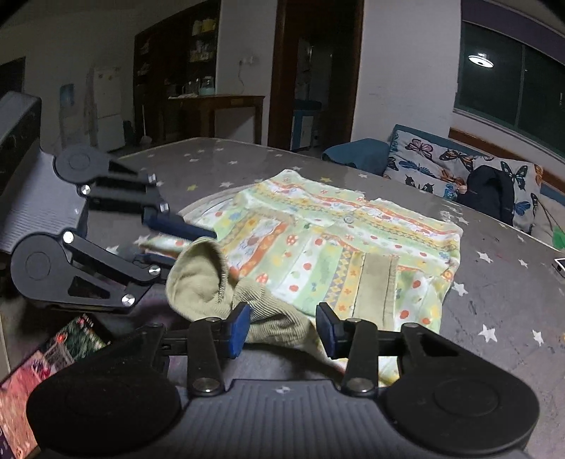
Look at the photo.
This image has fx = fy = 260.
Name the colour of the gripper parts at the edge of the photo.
The gripper parts are mostly black.

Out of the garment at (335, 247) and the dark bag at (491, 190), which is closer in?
the garment

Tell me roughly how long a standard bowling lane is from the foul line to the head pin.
A standard bowling lane is 60 feet, or about 18 metres, from the foul line to the head pin.

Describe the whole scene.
A patterned piece of cloth lies on a table covered with a star print, with gripper parts close to the camera. Behind the table are a seat with patterned cushions, a window and a doorway.

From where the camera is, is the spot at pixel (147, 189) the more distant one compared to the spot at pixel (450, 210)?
no

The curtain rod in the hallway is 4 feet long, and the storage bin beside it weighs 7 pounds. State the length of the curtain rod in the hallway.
4 feet

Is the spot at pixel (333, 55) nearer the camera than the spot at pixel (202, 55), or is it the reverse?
the spot at pixel (202, 55)

